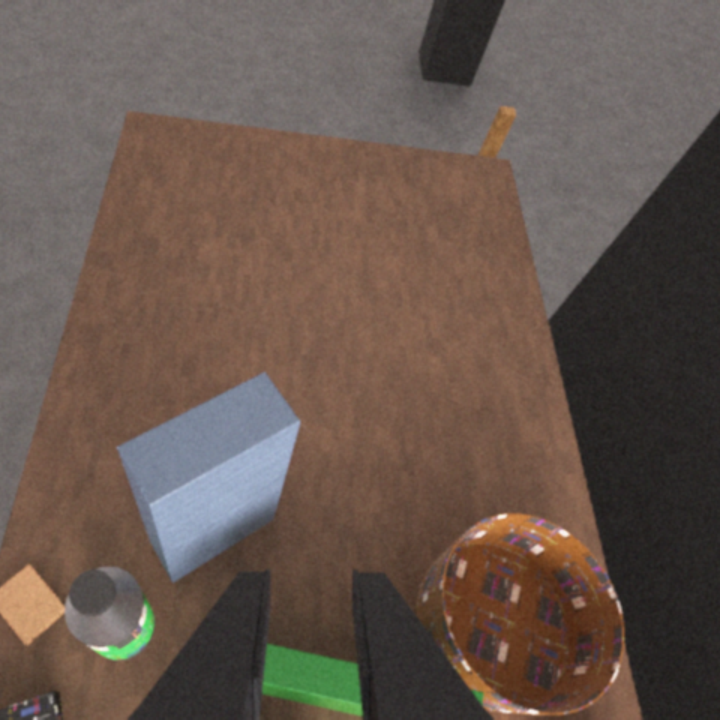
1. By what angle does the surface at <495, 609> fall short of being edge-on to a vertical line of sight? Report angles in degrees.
90°
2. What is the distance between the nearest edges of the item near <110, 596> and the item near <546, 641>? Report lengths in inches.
10.2 inches
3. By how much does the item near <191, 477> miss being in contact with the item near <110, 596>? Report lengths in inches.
1.2 inches
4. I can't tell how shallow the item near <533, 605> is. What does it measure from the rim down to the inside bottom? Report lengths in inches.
3.7 inches
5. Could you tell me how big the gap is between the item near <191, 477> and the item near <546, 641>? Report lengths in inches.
6.6 inches
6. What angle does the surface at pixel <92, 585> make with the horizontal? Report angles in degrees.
0°
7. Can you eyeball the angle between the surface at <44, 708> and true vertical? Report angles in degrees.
90°
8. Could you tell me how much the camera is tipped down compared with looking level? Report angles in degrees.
56°
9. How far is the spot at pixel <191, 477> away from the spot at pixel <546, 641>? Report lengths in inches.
17.5 inches
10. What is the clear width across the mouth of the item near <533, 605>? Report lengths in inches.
6.6 inches
